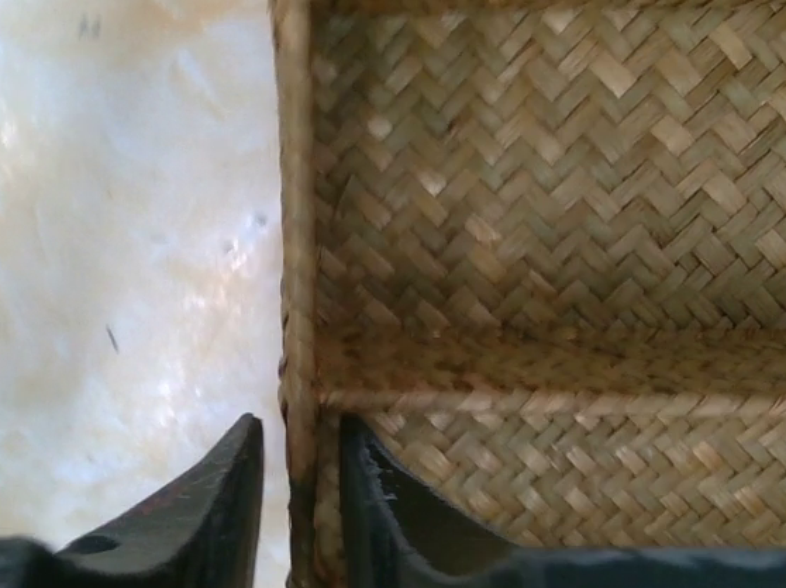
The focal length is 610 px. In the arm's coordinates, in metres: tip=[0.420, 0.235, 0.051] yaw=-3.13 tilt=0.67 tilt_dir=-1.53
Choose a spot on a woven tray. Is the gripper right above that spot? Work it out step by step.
Woven tray: pixel (593, 211)
Where the gripper would land: (301, 425)
Offset right in the picture ~ 0.078 m
Offset up in the picture ~ 0.052 m
Picture right, in the arm's axes = (cos(yaw), sin(yaw)) = (cos(-3.13), sin(-3.13)) = (-1.000, -0.012)
Picture up, in the arm's axes = (-sin(yaw), cos(yaw)) = (0.012, -1.000)
Move = offset right * picture right + offset up * picture up = 0.078 * (-1.000, -0.012) + 0.052 * (0.012, -1.000) = (-0.077, -0.053) m
New position = tip + move = (0.420, 0.235) + (-0.077, -0.053) = (0.343, 0.182) m
Distance to move = sqrt((-0.077)**2 + (-0.053)**2) = 0.093 m
Lined up (within 0.02 m)? 0.093 >= 0.02, so no
